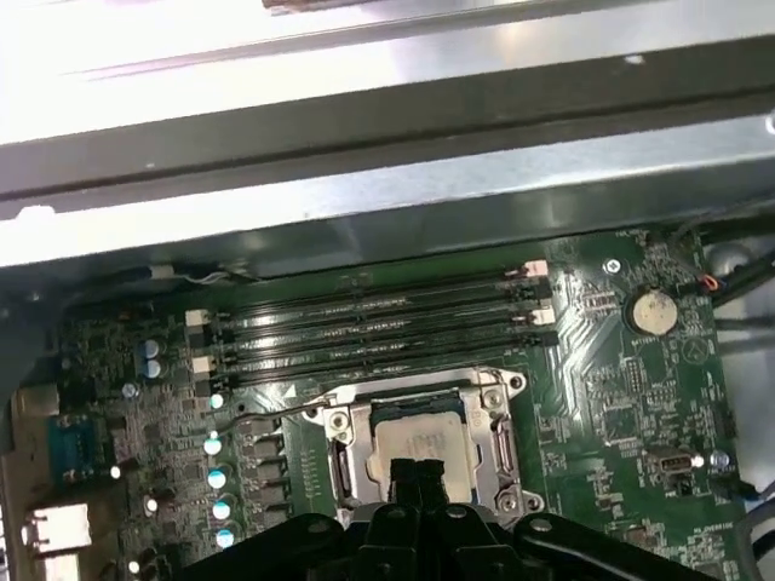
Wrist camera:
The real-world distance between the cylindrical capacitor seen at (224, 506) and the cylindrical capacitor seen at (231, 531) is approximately 1.4 cm.
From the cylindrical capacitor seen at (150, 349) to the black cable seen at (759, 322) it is 29.1 cm.
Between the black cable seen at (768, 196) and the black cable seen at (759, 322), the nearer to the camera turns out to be the black cable seen at (768, 196).
